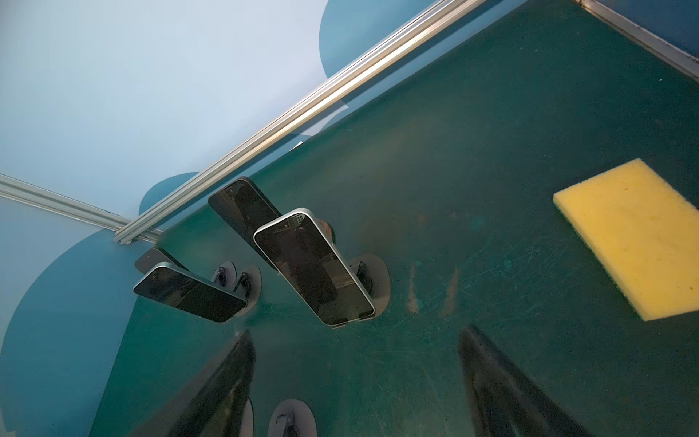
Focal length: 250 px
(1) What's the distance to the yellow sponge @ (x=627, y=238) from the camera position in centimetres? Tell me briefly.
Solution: Maybe 20.9 centimetres.
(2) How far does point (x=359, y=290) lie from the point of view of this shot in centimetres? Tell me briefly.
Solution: 26.7 centimetres, roughly.
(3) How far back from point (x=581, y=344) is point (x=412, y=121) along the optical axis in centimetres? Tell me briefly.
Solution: Roughly 21.5 centimetres farther from the camera.
